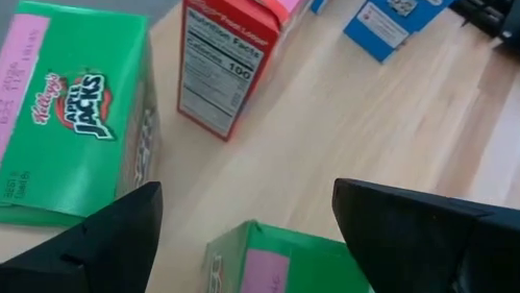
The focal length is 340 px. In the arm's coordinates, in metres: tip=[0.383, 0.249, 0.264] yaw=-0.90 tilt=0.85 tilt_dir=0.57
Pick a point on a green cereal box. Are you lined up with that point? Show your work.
Green cereal box: pixel (63, 141)
Where the gripper would land if it went straight down: (216, 248)
Error right in the image ≈ -0.053 m
Error up in the image ≈ 0.006 m
Image right, in the arm's axes = (cos(yaw), sin(yaw)) = (cos(-0.90), sin(-0.90)) = (0.622, -0.783)
Image up, in the arm's axes = (-sin(yaw), cos(yaw)) = (0.783, 0.622)
Move = error right × image right + error up × image up = -0.053 × (0.622, -0.783) + 0.006 × (0.783, 0.622) = (-0.028, 0.045) m
New position = tip + move = (0.383, 0.249) + (-0.028, 0.045) = (0.355, 0.294) m
Distance to move = √((-0.028)² + 0.045²) = 0.053 m
Lined up (within 0.02 m)? 0.053 ≥ 0.02, so no
